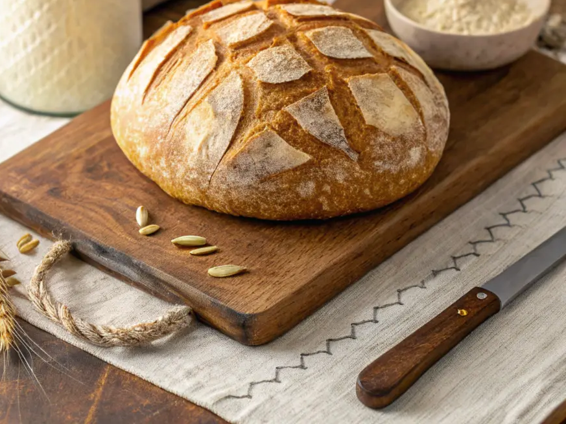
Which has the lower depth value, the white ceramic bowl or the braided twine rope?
the braided twine rope
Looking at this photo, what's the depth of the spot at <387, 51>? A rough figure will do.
97 cm
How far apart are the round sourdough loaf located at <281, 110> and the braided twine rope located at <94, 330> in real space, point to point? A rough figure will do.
18 cm
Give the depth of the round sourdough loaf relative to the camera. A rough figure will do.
92 cm
